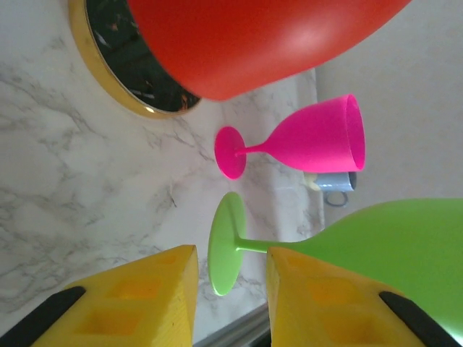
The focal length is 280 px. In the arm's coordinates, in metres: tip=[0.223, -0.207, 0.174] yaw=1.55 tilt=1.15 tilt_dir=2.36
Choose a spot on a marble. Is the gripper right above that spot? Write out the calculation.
Marble: at (106, 187)
Going straight down, the gripper lands at: (22, 242)
Offset right in the image ≈ 0.056 m
Offset up in the image ≈ 0.044 m
Image right, in the arm's axes = (cos(yaw), sin(yaw)) = (cos(1.55), sin(1.55)) = (0.021, 1.000)
Image up, in the arm's axes = (-sin(yaw), cos(yaw)) = (-1.000, 0.021)
Move = offset right × image right + offset up × image up = 0.056 × (0.021, 1.000) + 0.044 × (-1.000, 0.021) = (-0.043, 0.057) m
Target = tip + move = (0.223, -0.207) + (-0.043, 0.057) = (0.180, -0.150) m
Length of the move = √((-0.043)² + 0.057²) = 0.071 m
Lined up (within 0.02 m)? 0.071 ≥ 0.02, so no
